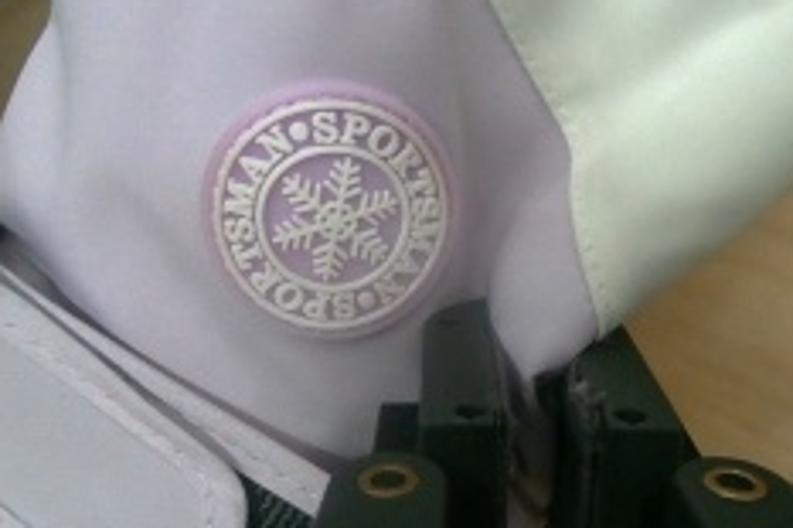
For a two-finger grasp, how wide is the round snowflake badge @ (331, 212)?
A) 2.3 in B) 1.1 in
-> B)
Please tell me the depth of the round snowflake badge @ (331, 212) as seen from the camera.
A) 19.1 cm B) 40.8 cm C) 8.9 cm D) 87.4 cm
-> C)
